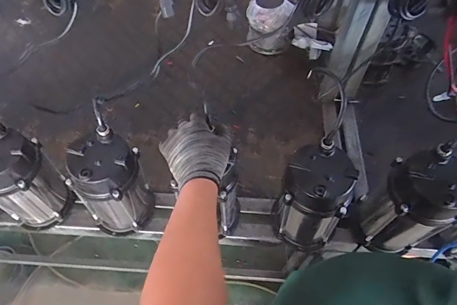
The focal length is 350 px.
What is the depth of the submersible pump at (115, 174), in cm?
70.5
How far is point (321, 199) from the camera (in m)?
0.639
